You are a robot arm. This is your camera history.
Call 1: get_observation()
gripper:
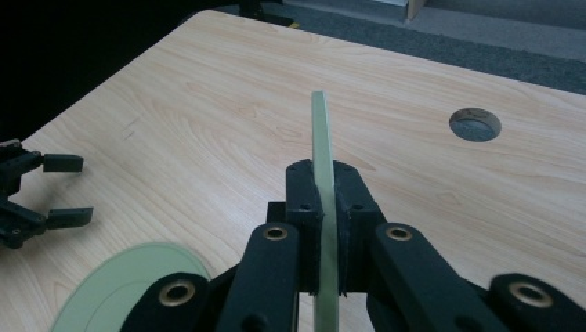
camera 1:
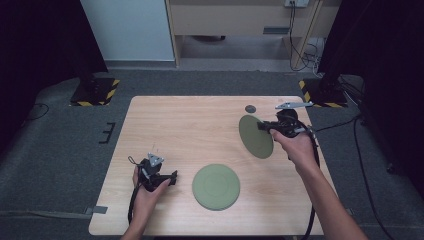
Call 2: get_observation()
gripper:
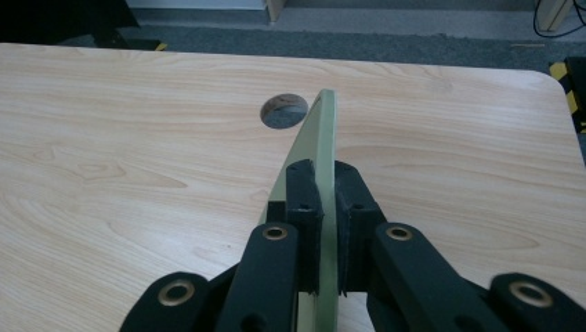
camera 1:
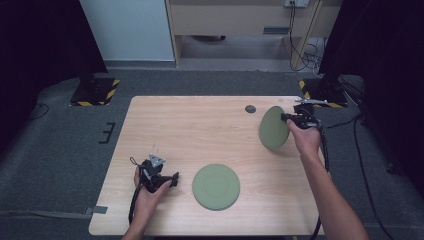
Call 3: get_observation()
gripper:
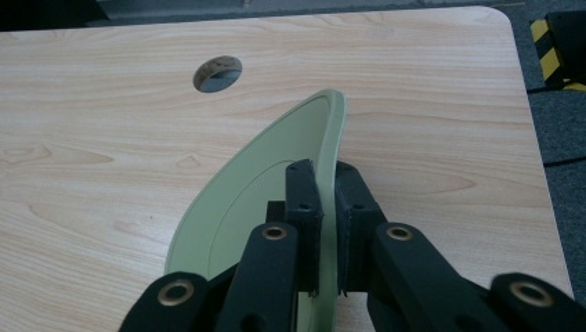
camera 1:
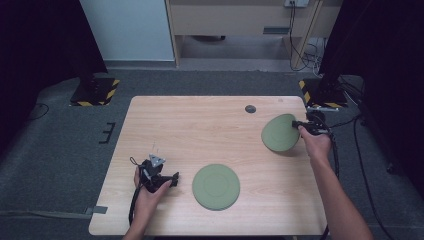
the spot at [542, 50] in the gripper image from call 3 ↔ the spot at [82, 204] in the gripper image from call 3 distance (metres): 1.271
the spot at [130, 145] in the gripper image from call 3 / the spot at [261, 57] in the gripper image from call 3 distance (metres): 0.142
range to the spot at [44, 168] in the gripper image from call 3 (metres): 0.266
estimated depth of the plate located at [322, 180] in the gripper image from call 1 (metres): 0.095
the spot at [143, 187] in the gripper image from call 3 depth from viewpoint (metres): 0.232
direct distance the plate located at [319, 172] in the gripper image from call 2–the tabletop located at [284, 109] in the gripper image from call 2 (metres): 0.240
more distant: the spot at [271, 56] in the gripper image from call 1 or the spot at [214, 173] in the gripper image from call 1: spot at [271, 56] in the gripper image from call 1
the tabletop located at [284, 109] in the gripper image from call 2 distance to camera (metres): 0.329
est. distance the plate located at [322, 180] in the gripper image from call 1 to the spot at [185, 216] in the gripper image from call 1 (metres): 0.267
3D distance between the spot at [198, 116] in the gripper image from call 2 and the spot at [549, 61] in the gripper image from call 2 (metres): 1.272
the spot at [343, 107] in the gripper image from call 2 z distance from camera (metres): 0.297
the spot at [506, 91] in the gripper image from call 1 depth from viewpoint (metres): 0.335
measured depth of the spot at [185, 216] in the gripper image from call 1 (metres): 0.325
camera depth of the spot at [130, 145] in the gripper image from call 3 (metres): 0.258
